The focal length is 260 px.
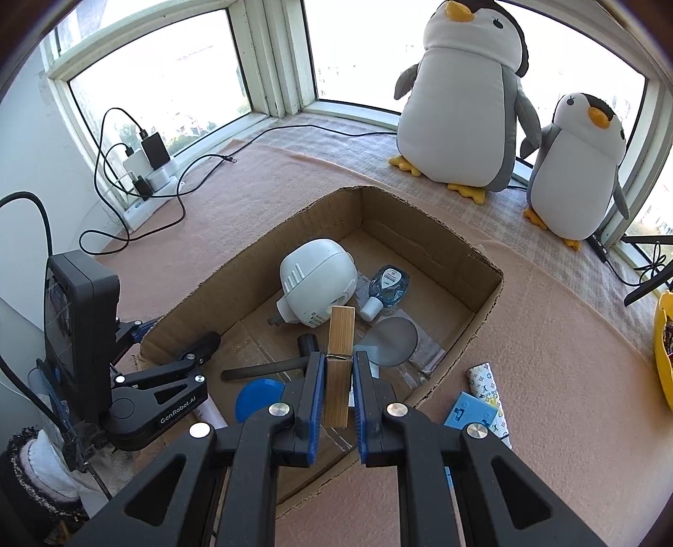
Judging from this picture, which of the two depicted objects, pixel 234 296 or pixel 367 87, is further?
pixel 367 87

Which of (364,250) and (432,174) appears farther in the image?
(432,174)

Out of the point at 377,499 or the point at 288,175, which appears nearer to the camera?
the point at 377,499

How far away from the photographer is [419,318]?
22.0 centimetres

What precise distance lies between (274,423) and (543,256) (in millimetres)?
341

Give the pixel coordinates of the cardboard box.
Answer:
(488, 303)

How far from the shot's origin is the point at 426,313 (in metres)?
0.222

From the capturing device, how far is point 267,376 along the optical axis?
0.204m

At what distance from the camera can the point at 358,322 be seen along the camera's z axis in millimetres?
223

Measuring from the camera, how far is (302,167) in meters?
0.368

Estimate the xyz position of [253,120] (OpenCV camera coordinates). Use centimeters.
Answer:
(-19.8, -40.1, 48.7)

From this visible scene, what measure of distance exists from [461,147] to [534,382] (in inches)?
11.03

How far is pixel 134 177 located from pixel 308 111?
40.7cm

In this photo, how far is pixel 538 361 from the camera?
18.8 cm

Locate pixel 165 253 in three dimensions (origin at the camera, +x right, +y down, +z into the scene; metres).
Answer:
(-0.242, -0.055, 0.305)

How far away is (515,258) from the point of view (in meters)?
0.248

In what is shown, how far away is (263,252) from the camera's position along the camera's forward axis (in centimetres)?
21.6

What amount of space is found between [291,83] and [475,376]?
0.635m
